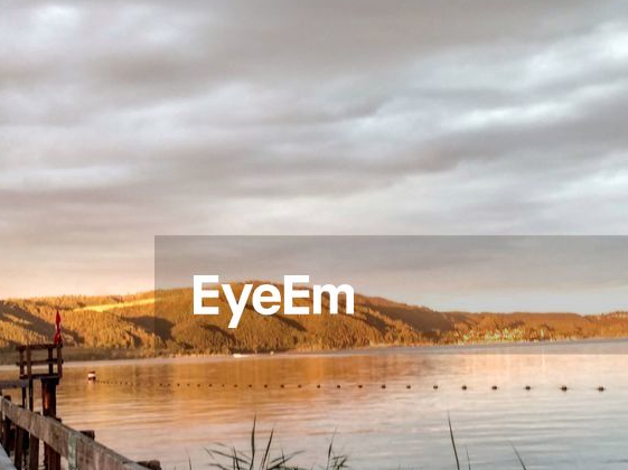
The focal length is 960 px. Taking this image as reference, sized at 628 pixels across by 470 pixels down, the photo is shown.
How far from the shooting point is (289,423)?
1385 inches

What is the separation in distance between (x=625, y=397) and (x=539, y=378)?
2106 cm

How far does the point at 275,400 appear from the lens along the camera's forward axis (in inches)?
1983

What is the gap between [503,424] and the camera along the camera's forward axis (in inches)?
1303

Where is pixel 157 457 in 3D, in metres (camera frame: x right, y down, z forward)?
(-4.00, 5.74, 24.68)

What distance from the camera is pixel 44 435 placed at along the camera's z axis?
9681mm

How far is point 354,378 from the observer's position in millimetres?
71897

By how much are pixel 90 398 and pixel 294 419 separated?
2641 cm

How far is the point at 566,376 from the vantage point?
216 ft

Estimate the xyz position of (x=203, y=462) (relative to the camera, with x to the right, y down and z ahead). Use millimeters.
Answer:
(-2713, 5642, 23607)

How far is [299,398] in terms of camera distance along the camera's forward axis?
50491 mm

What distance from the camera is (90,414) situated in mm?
44734

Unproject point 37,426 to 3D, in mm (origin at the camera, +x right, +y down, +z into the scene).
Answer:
(-2923, 2057, 10304)

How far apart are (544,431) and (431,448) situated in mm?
5840

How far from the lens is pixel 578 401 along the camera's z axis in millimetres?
42396

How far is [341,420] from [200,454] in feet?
36.3

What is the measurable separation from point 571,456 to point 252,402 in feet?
88.7

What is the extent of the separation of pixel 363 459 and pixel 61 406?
32.6m
